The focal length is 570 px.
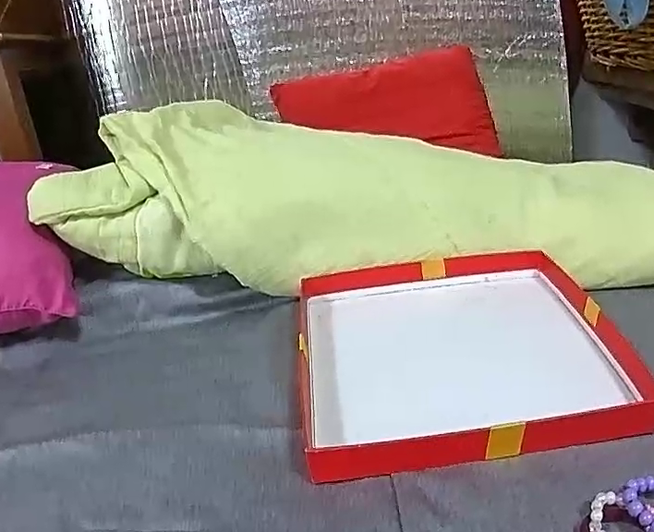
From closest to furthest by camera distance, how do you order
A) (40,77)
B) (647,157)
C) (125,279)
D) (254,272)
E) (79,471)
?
(79,471) < (254,272) < (125,279) < (40,77) < (647,157)

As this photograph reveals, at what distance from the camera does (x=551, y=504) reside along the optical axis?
311 millimetres

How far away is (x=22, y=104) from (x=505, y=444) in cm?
96.9

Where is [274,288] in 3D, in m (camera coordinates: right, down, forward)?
(-0.056, 0.024, 0.605)

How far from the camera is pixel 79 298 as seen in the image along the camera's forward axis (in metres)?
0.648

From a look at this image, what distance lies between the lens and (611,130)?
118.1 centimetres

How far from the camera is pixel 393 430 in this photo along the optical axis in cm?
39.3

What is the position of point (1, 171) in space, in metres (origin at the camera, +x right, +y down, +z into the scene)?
(-0.452, -0.162, 0.719)

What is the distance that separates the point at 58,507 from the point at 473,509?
0.285 m

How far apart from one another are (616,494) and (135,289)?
545mm

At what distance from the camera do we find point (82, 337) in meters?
0.624

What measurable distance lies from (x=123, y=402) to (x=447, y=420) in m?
0.280

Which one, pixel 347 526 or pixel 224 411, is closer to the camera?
pixel 347 526

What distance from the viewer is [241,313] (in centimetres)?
61.5

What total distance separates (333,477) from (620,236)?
0.439 metres

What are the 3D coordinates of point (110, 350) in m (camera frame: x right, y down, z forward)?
(-0.236, 0.088, 0.583)

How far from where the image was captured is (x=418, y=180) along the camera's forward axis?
0.601 m

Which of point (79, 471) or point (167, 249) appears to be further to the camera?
point (167, 249)

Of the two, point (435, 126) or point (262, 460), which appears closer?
point (262, 460)

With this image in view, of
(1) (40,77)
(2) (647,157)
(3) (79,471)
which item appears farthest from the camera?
(2) (647,157)

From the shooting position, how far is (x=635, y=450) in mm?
346

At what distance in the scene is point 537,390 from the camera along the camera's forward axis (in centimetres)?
41.4

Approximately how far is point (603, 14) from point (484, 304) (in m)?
0.671
